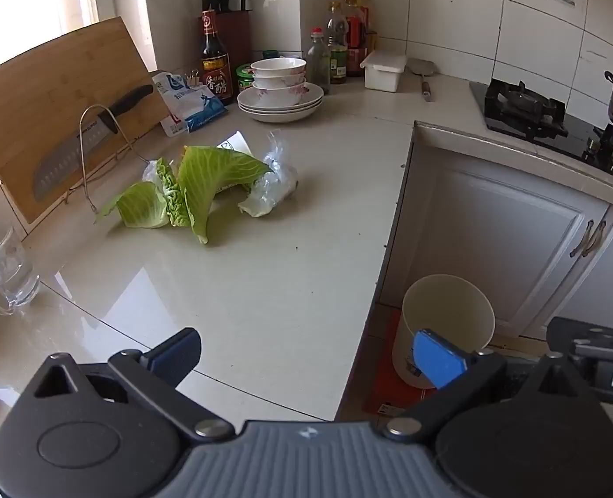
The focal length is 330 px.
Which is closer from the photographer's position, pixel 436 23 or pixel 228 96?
pixel 228 96

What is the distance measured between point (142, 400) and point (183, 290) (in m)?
0.282

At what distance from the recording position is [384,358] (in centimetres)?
91.1

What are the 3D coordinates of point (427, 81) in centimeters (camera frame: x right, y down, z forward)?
(38.2, -52.9, 88.9)

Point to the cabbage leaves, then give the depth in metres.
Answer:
[198,183], 0.378 metres

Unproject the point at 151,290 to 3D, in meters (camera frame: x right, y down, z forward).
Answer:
(-0.173, 0.046, 0.336)

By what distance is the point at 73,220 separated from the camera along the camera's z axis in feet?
1.423

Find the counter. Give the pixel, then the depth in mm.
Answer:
[268,293], 333 mm

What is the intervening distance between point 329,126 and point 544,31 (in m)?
0.931

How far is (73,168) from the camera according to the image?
402mm

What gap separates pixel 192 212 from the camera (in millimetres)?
372

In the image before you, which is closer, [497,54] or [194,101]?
[194,101]

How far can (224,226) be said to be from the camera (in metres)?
0.409

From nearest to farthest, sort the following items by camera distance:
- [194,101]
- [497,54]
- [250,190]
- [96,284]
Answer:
[96,284], [250,190], [194,101], [497,54]

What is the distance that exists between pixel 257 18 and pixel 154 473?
35.95 inches

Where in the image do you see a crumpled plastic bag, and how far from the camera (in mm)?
(275, 178), 402 mm

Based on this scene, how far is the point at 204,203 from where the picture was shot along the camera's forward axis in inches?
15.72

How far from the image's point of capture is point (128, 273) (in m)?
0.353

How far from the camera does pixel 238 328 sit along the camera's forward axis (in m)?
0.303

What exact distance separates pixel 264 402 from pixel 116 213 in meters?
0.364
